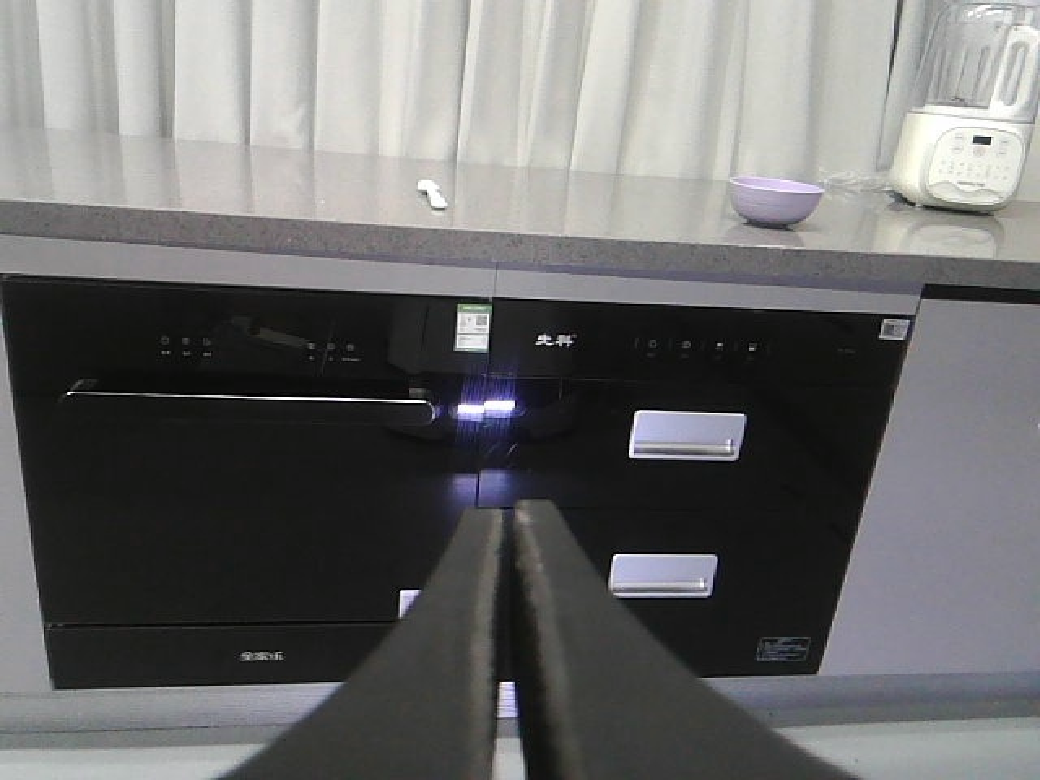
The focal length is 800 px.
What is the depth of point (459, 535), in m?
0.10
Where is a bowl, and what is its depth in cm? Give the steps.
Position in the image: (767, 202)
Edges: (729, 197), (815, 207)
Apparent span = sqrt((815 - 729)**2 + (207 - 197)**2) = 87 px
Actual span ~ 11.5 cm
Depth = focal length * actual span / apparent span = 800 * 11.5 / 87 = 105.7 cm
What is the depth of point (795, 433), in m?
1.15
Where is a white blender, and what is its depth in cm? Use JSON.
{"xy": [969, 121], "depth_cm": 139.0}
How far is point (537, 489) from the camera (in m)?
1.09
